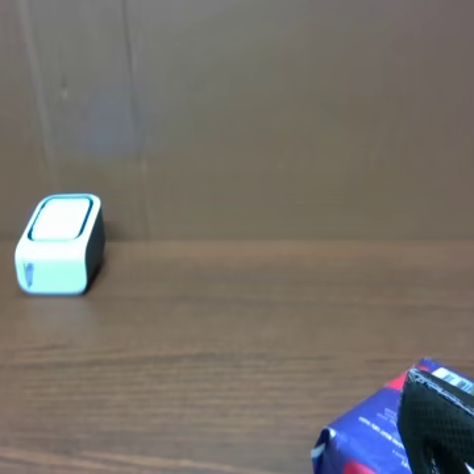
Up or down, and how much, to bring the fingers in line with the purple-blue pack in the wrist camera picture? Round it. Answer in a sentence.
The purple-blue pack is 14 centimeters down.
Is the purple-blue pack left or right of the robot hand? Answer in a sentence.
For the purple-blue pack, it's right.
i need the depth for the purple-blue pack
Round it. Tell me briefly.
About 24 centimeters from the camera.
